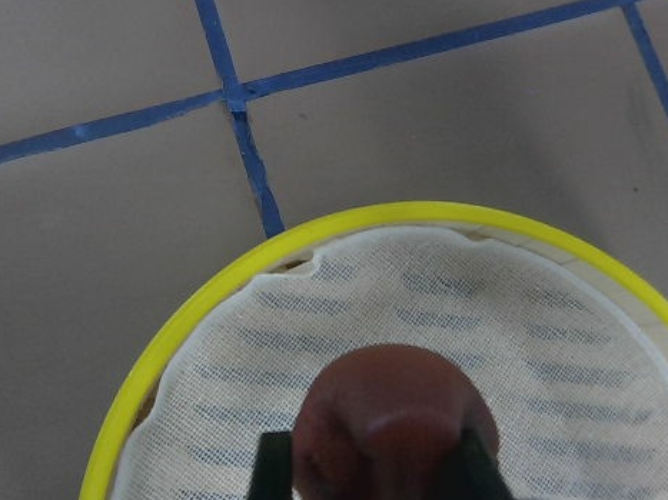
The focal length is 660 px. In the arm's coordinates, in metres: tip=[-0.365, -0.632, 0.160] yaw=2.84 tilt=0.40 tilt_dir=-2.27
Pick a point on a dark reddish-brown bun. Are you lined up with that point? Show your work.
Dark reddish-brown bun: at (394, 463)
Where the gripper would land: (368, 474)
Gap right in the picture ≈ 0.002 m
Gap up in the picture ≈ 0.004 m
Picture right, in the arm's axes = (cos(yaw), sin(yaw)) = (cos(2.84), sin(2.84)) = (-0.955, 0.297)
Picture up, in the arm's axes = (-sin(yaw), cos(yaw)) = (-0.297, -0.955)
Move = gap right × picture right + gap up × picture up = 0.002 × (-0.955, 0.297) + 0.004 × (-0.297, -0.955) = (-0.003, -0.003) m
Target = tip + move = (-0.365, -0.632) + (-0.003, -0.003) = (-0.368, -0.635) m
Distance to move = √((-0.003)² + (-0.003)²) = 0.004 m
Lined up (within 0.02 m)? 0.004 < 0.02, so yes
